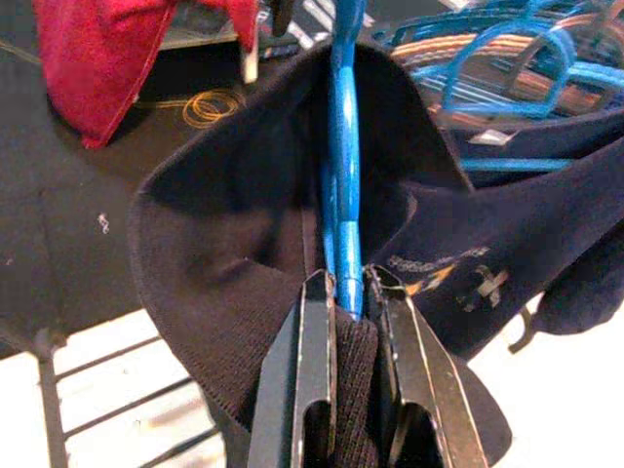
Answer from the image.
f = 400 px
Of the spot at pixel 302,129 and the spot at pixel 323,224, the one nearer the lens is the spot at pixel 302,129.
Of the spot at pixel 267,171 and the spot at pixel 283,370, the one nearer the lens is the spot at pixel 283,370.
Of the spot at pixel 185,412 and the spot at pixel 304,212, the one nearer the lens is the spot at pixel 304,212.
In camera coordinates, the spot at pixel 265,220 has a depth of fifteen centimetres.
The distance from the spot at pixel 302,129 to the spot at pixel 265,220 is four centimetres.
